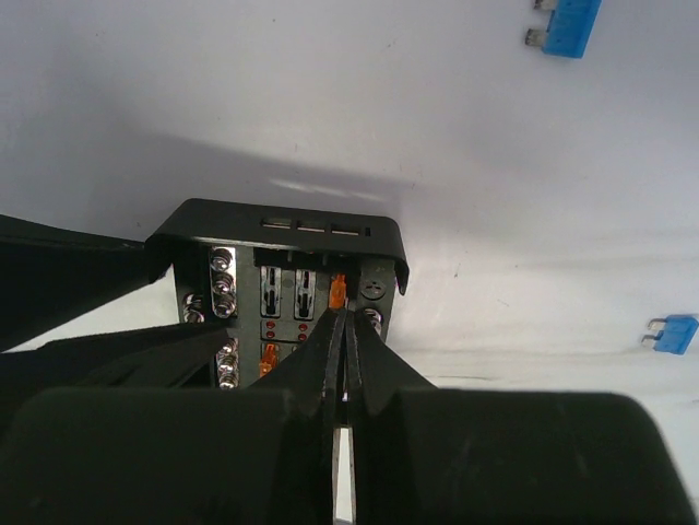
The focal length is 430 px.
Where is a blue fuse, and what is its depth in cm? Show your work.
Pixel: (675, 330)
Edges: (663, 351), (677, 315)
Size in the image = sqrt((677 - 663)^2 + (351 - 315)^2) = 39 px
Real size ≈ 1.8 cm
Distance = focal length * real size / size in the image = 430 * 1.8 / 39 = 19.8 cm
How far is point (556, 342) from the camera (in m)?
0.200
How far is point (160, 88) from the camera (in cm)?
14.6
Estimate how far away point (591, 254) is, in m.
0.176
